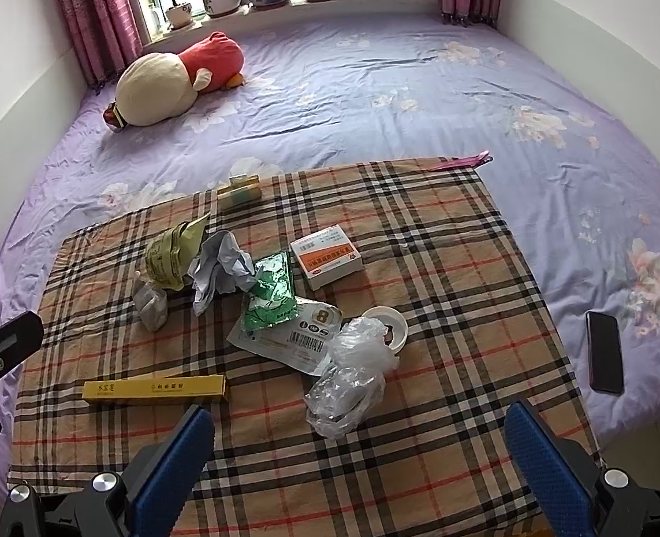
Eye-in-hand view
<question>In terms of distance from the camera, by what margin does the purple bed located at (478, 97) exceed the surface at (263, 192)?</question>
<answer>0.594 m</answer>
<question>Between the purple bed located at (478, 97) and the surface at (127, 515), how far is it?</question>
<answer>1.244 m</answer>
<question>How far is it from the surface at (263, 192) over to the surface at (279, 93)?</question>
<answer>0.850 m</answer>
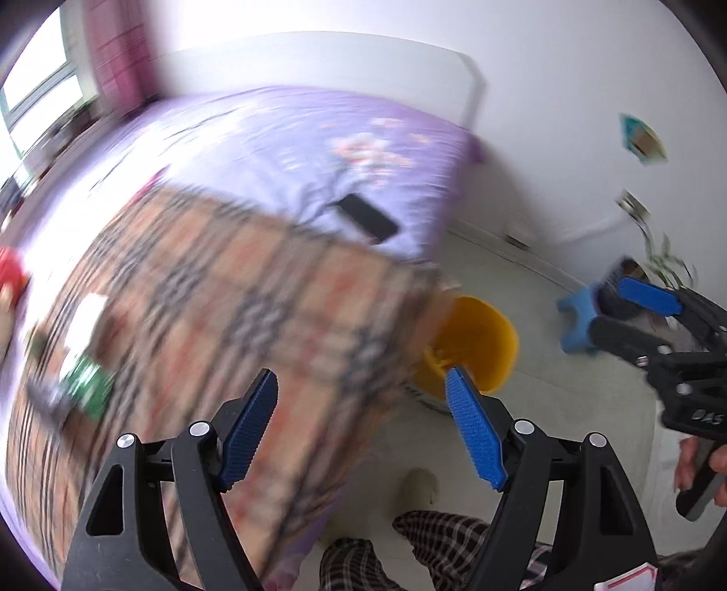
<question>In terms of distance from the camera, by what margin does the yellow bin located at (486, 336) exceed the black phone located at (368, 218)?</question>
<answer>0.098 m</answer>
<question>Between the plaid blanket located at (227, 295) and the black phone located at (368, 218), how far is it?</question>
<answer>0.432 m</answer>
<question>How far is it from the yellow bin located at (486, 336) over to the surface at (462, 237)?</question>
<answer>0.680 m</answer>
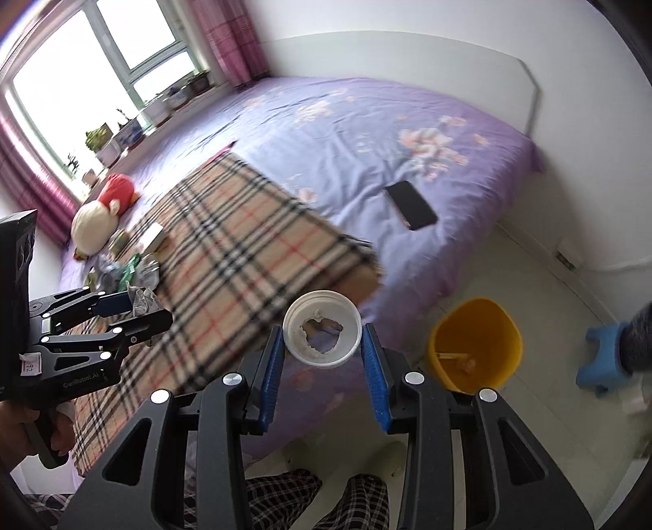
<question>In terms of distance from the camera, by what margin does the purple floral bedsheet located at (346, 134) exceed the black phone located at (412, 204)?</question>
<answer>0.238 m</answer>
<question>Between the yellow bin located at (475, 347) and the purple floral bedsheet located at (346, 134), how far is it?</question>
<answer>0.808 m</answer>
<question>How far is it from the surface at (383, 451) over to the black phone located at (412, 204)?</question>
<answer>0.758 m</answer>
